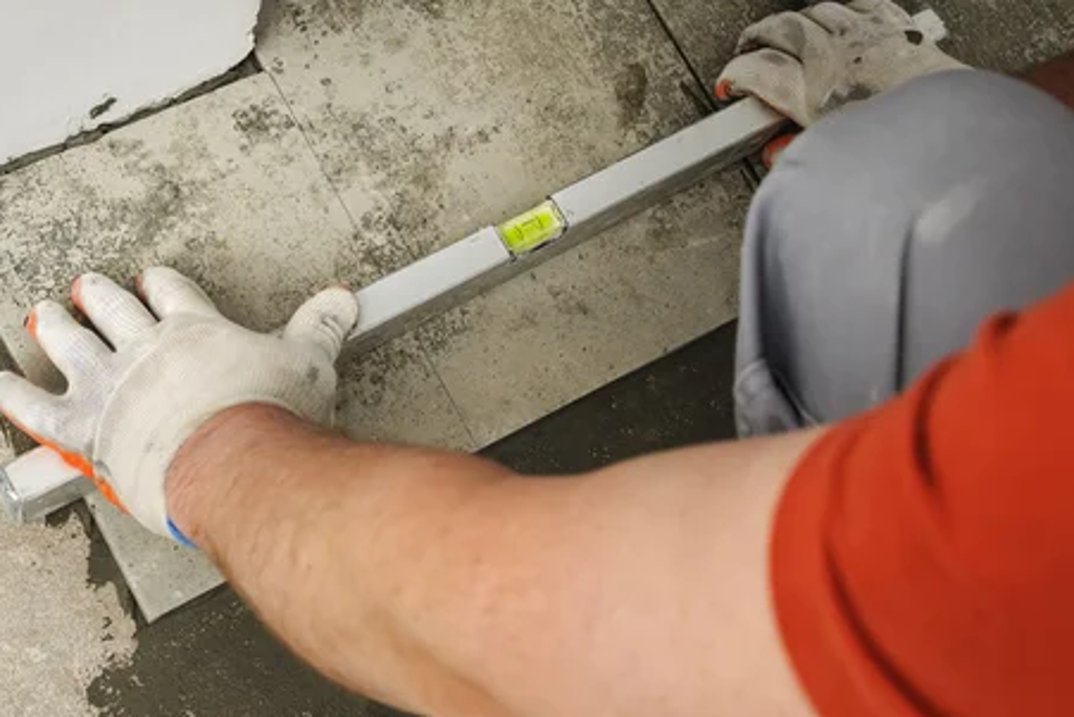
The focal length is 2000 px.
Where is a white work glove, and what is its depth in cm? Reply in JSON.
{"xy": [165, 379], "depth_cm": 106.9}
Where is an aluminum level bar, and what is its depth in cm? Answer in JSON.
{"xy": [477, 265], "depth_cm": 116.4}
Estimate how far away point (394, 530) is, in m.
0.889
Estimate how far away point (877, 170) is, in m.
0.923
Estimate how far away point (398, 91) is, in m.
1.224
